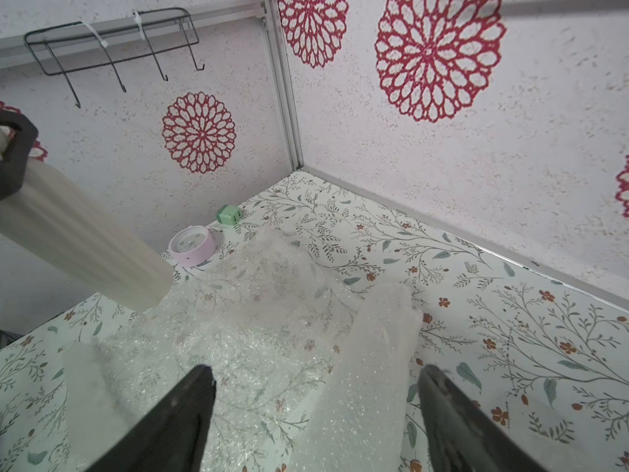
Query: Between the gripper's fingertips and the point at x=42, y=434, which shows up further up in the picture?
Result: The gripper's fingertips.
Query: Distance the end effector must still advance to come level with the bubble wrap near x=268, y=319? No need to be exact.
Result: 26 cm.
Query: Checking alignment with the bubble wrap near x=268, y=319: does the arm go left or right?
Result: Left.
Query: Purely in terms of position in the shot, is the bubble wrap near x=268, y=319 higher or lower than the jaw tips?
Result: Higher.
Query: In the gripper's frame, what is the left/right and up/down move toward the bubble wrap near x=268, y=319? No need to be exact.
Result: 8 cm left and 22 cm down.
